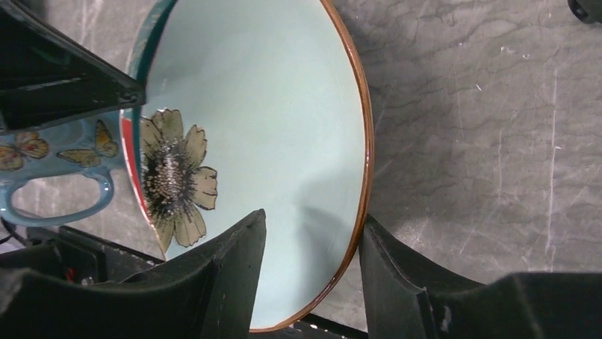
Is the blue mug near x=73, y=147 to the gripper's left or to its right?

left

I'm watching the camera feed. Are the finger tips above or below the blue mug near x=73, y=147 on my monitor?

below

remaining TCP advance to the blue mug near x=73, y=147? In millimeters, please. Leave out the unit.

112

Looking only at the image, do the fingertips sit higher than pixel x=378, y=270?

yes

